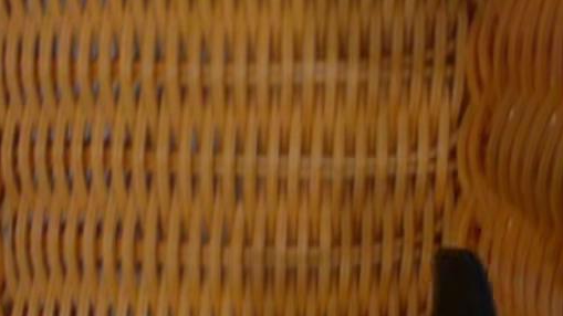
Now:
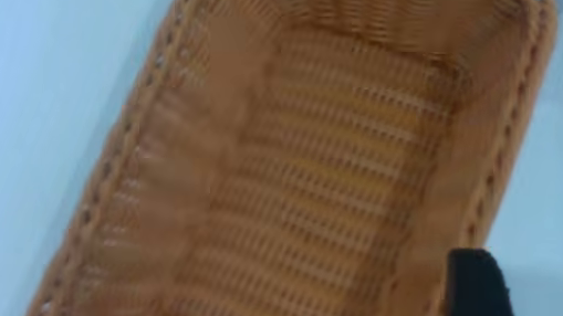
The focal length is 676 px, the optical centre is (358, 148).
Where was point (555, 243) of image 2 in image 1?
out of view
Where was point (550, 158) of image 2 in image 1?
out of view
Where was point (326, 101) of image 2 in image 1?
out of view
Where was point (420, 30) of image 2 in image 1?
out of view
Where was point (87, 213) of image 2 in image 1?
out of view
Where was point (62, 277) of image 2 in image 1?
out of view
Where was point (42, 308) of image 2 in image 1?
out of view
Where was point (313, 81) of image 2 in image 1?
out of view
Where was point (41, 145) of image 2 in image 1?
out of view
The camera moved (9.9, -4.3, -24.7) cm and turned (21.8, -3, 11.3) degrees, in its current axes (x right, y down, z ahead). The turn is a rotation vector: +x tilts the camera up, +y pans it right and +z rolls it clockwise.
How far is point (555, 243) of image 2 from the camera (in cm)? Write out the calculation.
Same point in image 1: out of view, so can't triangulate
Estimated depth: about 41.8 cm
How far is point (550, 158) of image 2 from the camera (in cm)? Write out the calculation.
Same point in image 1: out of view, so can't triangulate
Estimated depth: about 42.9 cm
